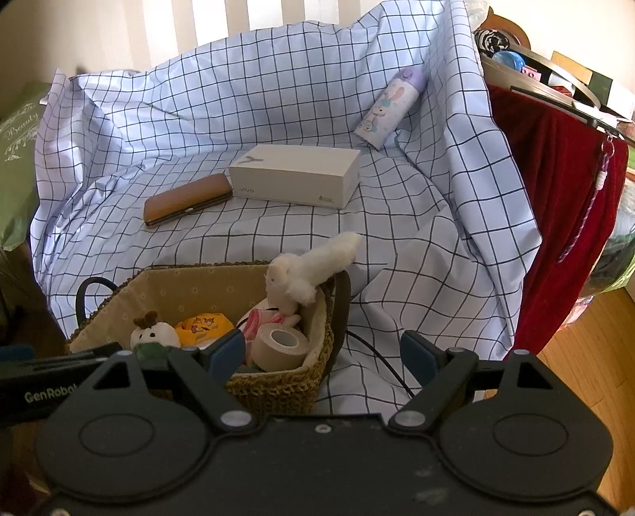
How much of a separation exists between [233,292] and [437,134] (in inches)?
15.87

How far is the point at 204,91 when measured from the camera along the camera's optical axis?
1.737ft

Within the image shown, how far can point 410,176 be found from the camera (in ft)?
1.396

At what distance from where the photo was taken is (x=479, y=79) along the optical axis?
12.39 inches

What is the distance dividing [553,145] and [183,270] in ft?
1.458

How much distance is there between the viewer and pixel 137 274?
315 mm

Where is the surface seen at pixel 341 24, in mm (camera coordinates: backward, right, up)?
(-512, 37, 541)

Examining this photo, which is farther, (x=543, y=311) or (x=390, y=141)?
(x=390, y=141)

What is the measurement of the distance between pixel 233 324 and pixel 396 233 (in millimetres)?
229

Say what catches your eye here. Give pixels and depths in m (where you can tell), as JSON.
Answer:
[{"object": "white rabbit plush", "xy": [310, 268], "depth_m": 0.265}, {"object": "cable", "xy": [383, 360]}, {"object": "white box", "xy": [296, 175], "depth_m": 0.381}, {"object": "orange plush", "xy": [204, 326], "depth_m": 0.288}, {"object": "brown case", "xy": [187, 199], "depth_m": 0.420}, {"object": "pastel bottle", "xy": [391, 107], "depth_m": 0.493}]

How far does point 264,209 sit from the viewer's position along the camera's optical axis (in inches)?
16.26

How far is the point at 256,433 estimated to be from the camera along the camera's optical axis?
0.051 meters

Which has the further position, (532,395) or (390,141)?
(390,141)

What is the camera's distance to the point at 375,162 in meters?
0.492

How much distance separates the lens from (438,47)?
1.410ft

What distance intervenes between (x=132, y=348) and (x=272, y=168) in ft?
0.938

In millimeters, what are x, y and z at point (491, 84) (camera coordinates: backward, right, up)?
(-301, 223, 239)

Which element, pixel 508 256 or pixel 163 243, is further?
pixel 163 243
